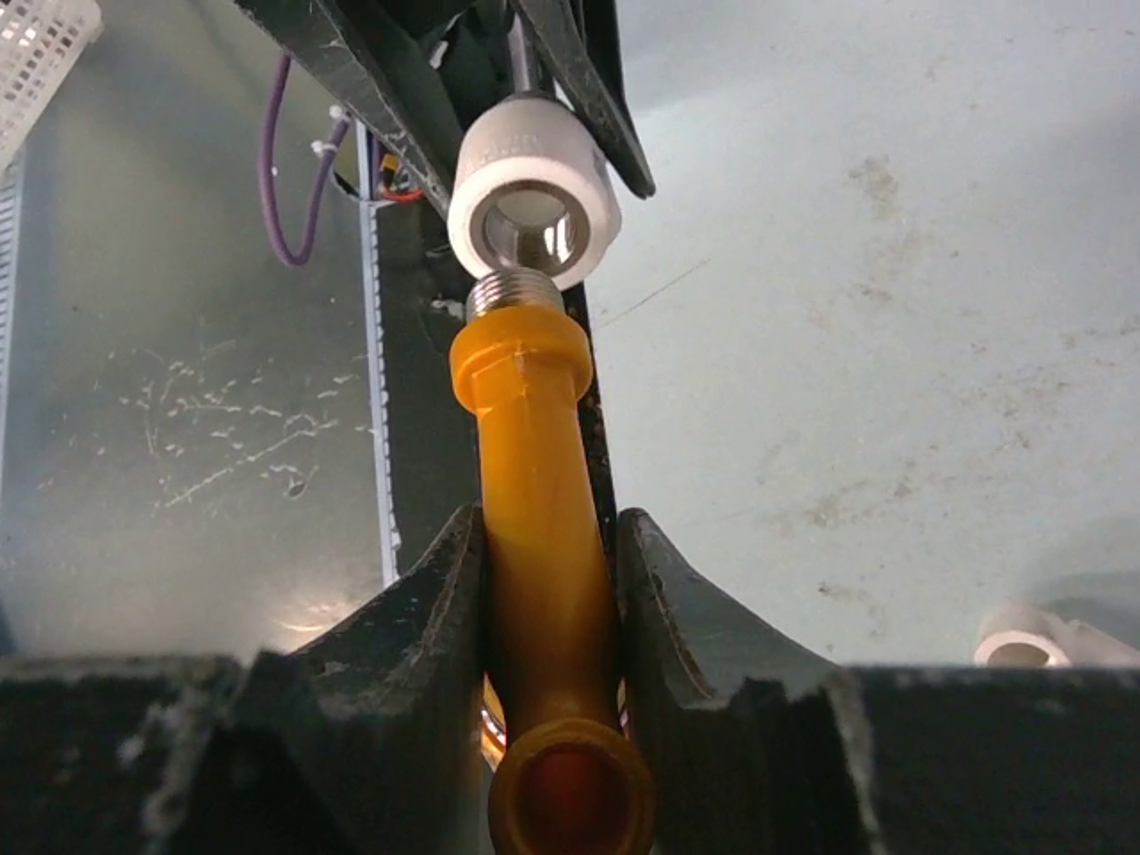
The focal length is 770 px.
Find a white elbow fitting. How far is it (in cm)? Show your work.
Pixel: (535, 218)
Edges: (456, 180), (615, 200)
Size in pixels = sqrt((615 - 456)^2 + (200 - 180)^2) = 160 px
True size: about 3.6 cm
Depth = focal length * true size / size in pixels = 770 * 3.6 / 160 = 17.3 cm
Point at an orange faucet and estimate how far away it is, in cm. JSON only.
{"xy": [572, 784], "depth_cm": 10.0}
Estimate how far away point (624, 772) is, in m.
0.100
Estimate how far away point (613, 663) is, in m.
0.116
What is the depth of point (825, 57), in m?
0.421
